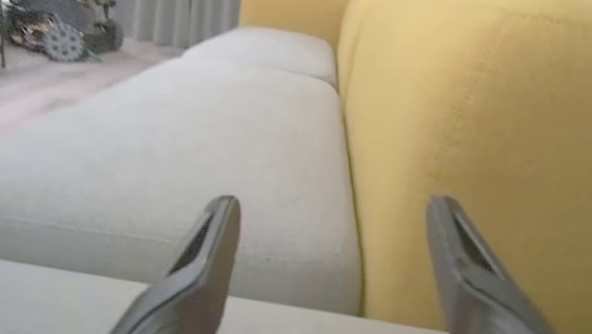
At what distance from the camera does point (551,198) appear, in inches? 18 inches
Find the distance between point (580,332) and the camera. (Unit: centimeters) 51 centimeters
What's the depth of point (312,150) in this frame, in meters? 0.89 meters
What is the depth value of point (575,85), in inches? 17 inches
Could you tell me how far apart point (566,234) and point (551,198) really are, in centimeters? 5 centimeters
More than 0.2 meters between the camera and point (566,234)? yes
